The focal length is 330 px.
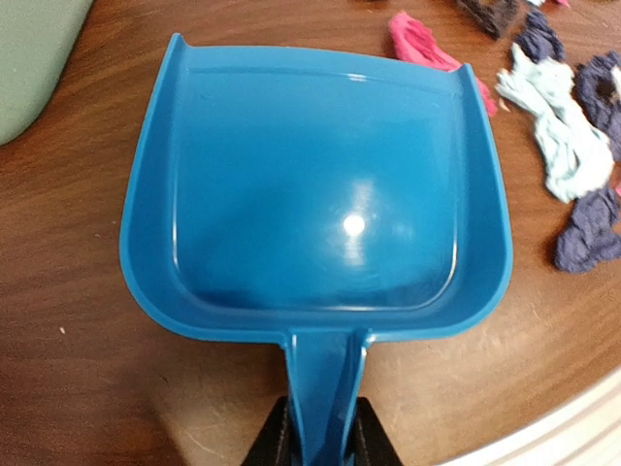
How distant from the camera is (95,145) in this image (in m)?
0.14

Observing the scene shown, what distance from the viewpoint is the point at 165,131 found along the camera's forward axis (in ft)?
0.33

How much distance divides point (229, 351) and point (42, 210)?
0.13 meters

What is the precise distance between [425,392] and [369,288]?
0.07 m

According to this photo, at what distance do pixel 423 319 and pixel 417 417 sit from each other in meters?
0.08

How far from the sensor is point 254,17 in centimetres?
14.9

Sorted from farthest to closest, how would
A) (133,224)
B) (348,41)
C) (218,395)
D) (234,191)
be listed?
(348,41) → (218,395) → (234,191) → (133,224)

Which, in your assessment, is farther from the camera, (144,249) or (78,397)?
(78,397)

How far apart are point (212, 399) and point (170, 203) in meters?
0.09

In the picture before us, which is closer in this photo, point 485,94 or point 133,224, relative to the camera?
point 133,224

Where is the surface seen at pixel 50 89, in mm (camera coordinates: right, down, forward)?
(-157, -90, 133)

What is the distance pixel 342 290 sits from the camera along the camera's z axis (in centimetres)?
10.3

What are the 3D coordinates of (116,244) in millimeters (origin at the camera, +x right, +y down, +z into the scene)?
(-94, 1, 132)

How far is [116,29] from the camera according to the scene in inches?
5.64

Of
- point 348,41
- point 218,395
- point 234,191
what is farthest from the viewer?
point 348,41

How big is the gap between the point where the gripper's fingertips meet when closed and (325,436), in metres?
0.02

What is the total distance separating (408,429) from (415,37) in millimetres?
199

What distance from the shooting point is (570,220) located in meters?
0.15

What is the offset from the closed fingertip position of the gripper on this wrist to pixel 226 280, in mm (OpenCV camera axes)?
(-30, -41, 8)

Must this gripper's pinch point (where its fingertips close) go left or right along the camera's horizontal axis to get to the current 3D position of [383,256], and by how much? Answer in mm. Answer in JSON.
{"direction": "right", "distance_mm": 20}

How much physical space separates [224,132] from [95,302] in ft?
0.33

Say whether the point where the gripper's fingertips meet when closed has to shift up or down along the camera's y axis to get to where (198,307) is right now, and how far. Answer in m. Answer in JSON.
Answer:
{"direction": "up", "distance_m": 0.033}

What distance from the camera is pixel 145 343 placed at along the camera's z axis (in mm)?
129

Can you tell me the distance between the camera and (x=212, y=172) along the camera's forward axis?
105 millimetres

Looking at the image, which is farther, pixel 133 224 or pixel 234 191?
pixel 234 191

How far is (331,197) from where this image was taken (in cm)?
10.7

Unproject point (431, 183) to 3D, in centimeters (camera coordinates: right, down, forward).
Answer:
(4.0, -2.1, 11.1)
